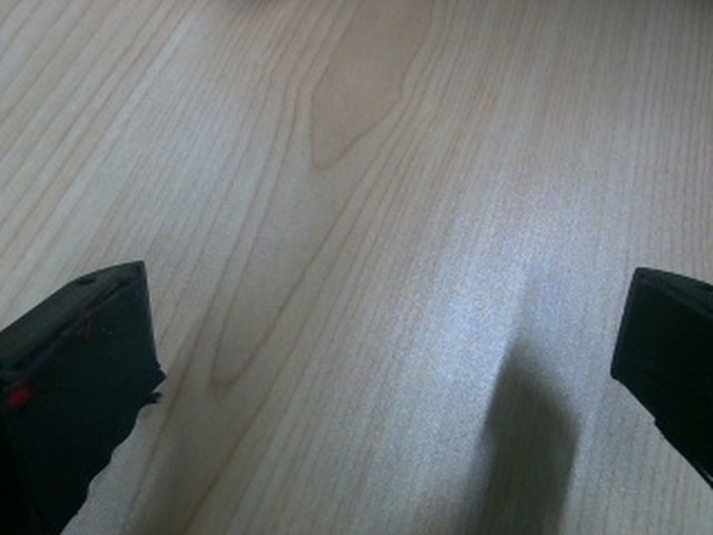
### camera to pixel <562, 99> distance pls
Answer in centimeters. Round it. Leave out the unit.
14

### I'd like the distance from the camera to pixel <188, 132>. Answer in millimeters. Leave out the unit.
124

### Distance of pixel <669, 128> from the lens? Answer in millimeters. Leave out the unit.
142

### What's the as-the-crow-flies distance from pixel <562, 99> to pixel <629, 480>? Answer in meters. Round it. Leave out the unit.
0.10

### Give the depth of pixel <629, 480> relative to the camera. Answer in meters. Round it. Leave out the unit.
0.10

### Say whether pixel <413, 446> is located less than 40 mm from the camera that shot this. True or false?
false

